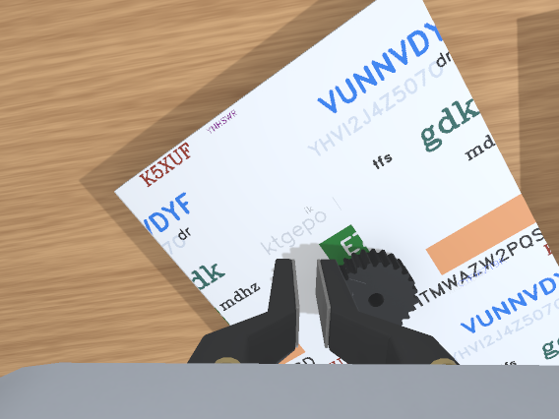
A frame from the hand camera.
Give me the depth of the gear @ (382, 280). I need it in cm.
Approximately 20.3 cm

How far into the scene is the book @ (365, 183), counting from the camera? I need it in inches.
Approximately 8.0 in

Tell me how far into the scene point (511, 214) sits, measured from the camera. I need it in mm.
Approximately 209 mm

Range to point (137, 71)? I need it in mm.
Approximately 195 mm

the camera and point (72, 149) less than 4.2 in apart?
No

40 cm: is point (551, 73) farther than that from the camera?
No

